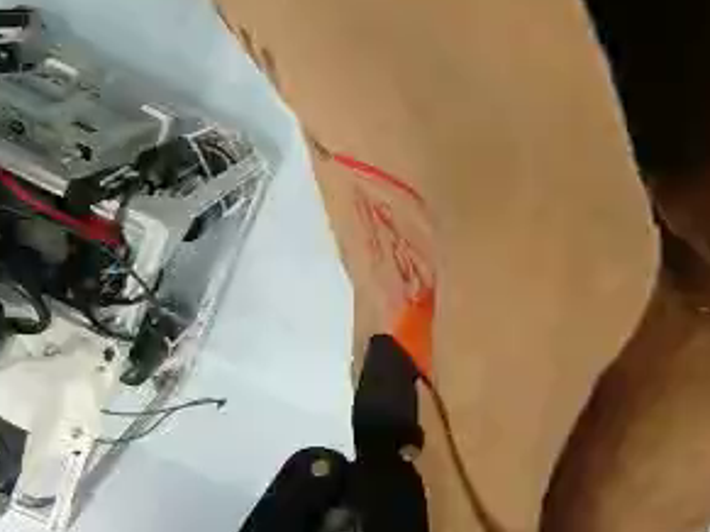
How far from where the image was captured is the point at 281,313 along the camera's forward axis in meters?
1.16

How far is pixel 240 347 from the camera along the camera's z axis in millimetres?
1213

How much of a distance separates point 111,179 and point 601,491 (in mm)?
649

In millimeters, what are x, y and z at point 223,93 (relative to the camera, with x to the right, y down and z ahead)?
(-213, -287, 996)

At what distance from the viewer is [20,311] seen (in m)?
0.66

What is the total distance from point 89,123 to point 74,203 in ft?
0.79

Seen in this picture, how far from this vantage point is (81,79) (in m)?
0.92

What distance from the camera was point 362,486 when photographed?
12.8 centimetres

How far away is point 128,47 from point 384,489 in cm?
102.7

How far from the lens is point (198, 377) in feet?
4.15

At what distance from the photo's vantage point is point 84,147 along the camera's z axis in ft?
2.59

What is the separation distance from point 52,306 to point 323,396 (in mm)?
647

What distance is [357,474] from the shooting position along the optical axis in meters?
0.14

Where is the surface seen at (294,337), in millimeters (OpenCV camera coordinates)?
(-111, 135, 1178)

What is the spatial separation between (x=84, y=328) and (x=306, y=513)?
617 mm

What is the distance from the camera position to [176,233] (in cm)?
66.1

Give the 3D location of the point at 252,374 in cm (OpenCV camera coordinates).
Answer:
(-19.6, 21.2, 123.6)

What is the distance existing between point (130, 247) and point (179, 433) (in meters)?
0.79
